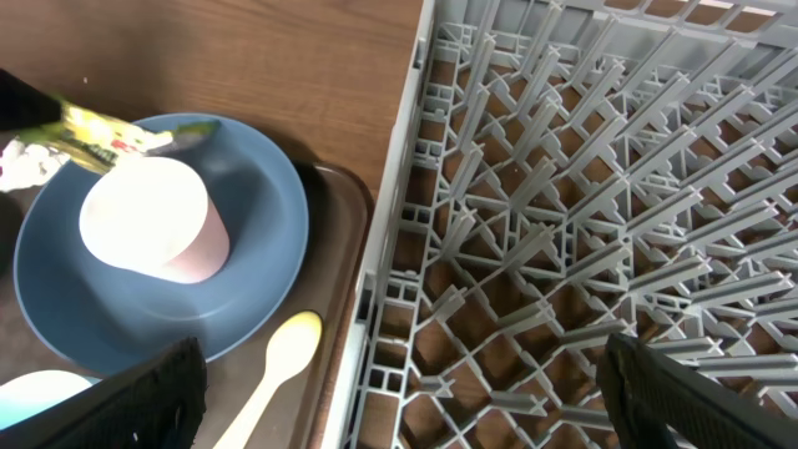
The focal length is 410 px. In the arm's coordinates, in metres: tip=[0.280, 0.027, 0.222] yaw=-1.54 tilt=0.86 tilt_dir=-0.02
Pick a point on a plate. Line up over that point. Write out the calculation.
Plate: at (109, 313)
Going straight down, the gripper lands at: (378, 394)
Gap right in the image ~ -0.205 m
Gap up in the image ~ 0.053 m
Image right, in the arm's axes = (cos(yaw), sin(yaw)) = (cos(-1.54), sin(-1.54)) = (0.031, -1.000)
Image up, in the arm's axes = (-sin(yaw), cos(yaw)) = (1.000, 0.031)
Move = gap right * image right + gap up * image up = -0.205 * (0.031, -1.000) + 0.053 * (1.000, 0.031) = (0.047, 0.207) m
Target = tip + move = (0.280, 0.027) + (0.047, 0.207) = (0.327, 0.234) m
Distance to move = sqrt(0.047**2 + 0.207**2) = 0.212 m
Already lined up (within 0.02 m)? 0.212 >= 0.02, so no
